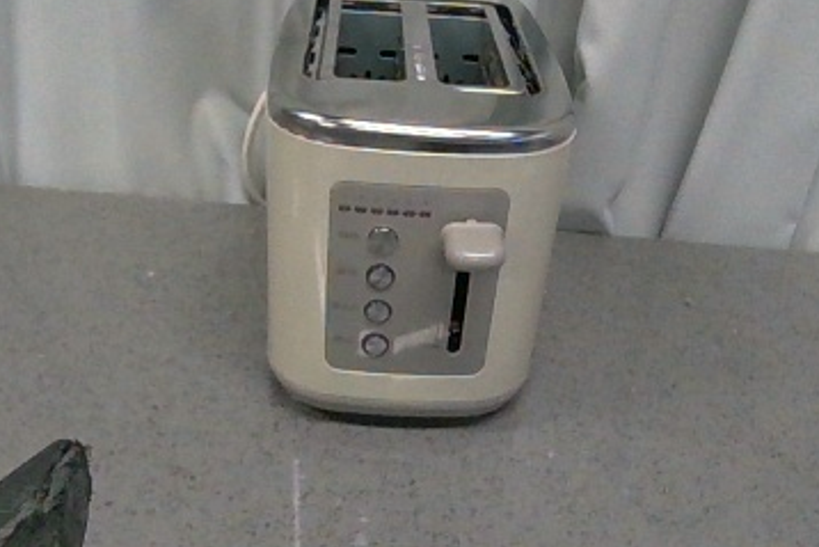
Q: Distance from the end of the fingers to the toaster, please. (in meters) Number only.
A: 0.322
